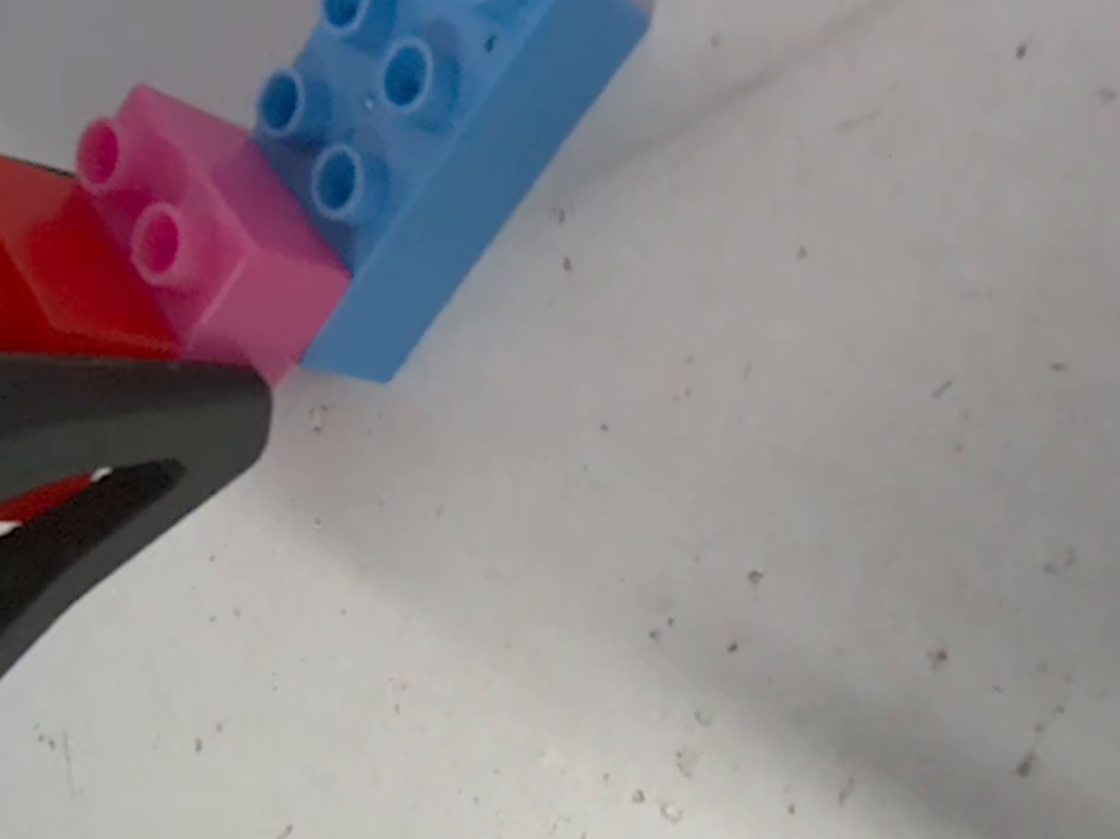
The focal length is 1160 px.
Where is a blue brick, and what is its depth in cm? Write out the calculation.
Pixel: (476, 144)
Opposite edges: (305, 45), (521, 203)
Apparent size = √((521 - 305)² + (203 - 45)²) = 268 px
Physical size ≈ 3.5 cm
Distance = focal length · physical size / apparent size = 1160 · 3.5 / 268 = 15.1 cm
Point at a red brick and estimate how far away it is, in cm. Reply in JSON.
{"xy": [52, 264], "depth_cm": 13.7}
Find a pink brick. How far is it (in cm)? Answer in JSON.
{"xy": [242, 271], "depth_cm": 14.2}
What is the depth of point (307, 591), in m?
0.189
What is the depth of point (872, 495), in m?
0.139
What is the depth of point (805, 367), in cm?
14.4
